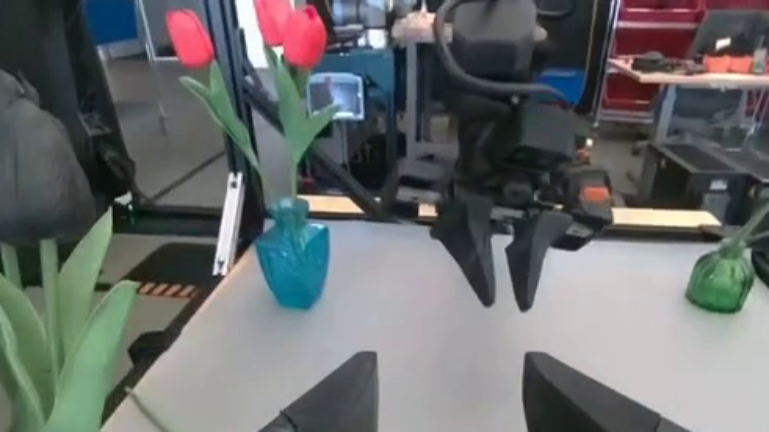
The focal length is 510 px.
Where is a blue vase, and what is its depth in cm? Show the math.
Position in the image: (293, 244)
Edge pixels: (292, 198), (292, 307)
Size in pixels = 307 - 198 = 109 px
Actual size: about 13.2 cm
Depth = focal length * actual size / size in pixels = 510 * 13.2 / 109 = 61.8 cm
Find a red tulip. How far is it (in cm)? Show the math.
Position in the image: (306, 28)
Edge pixels: (285, 37), (326, 37)
Size in pixels = 326 - 285 = 41 px
Actual size: about 3.4 cm
Depth = focal length * actual size / size in pixels = 510 * 3.4 / 41 = 42.3 cm
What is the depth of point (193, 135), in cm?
398.4
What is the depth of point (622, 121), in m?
3.769
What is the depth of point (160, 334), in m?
0.573
